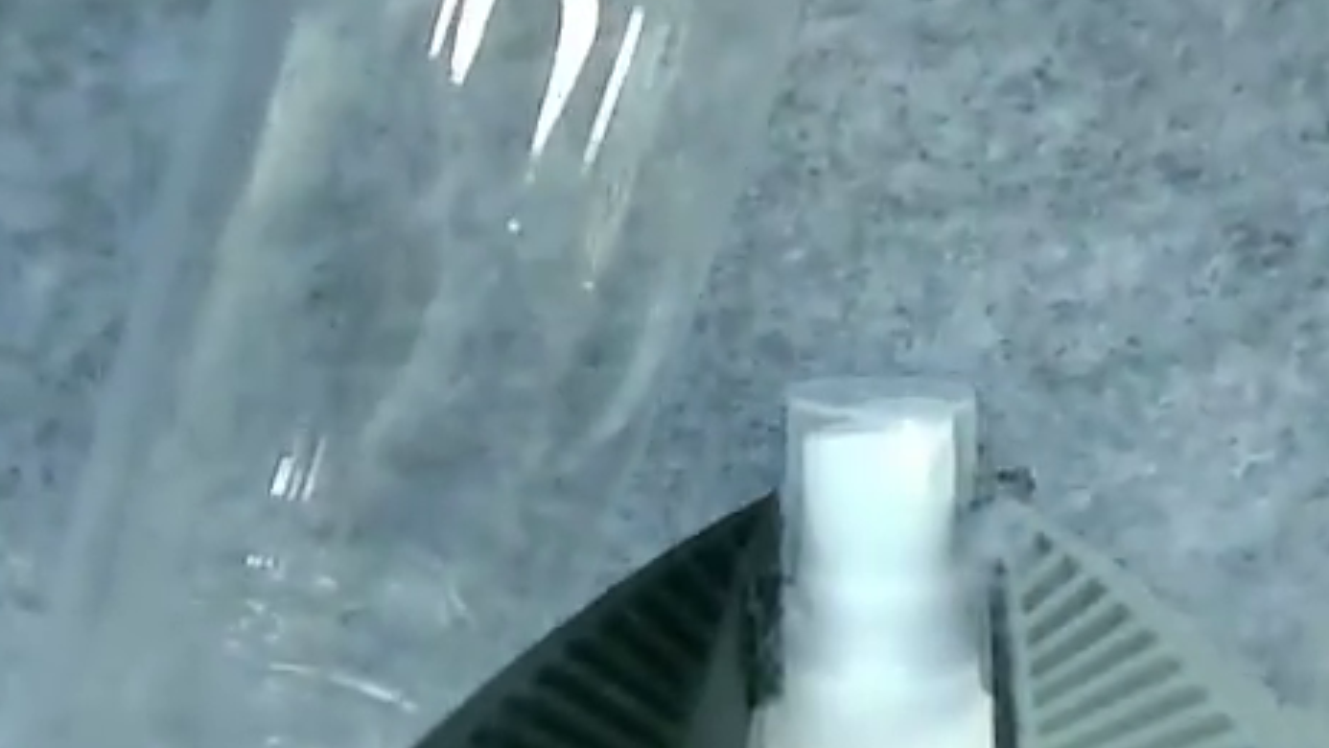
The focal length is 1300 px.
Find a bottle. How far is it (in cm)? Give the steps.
Pixel: (507, 12)
Edges: (165, 224), (661, 362)
Size in the image = sqrt((661 - 165)^2 + (362 - 224)^2) = 515 px
Real size: about 5.6 cm
Distance = focal length * real size / size in the image = 1300 * 5.6 / 515 = 14.1 cm
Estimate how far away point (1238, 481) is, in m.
0.14
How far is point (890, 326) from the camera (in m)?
0.14
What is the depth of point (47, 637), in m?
0.15
